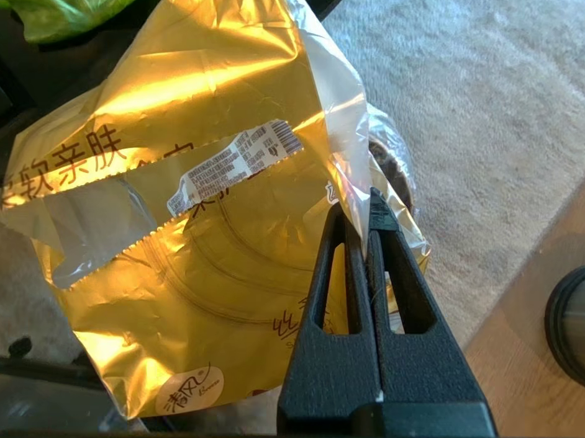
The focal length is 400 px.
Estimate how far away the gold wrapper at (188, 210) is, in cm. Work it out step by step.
Real span ≈ 11.8 cm
Endpoints: (55, 293), (365, 103)
Apparent span = √((365 − 55)² + (293 − 103)²) = 364 px
Depth = focal length × real span / apparent span = 400 × 11.8 / 364 = 13.0 cm
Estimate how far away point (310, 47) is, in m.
0.111
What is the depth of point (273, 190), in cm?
13.1
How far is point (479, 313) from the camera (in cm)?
72.2
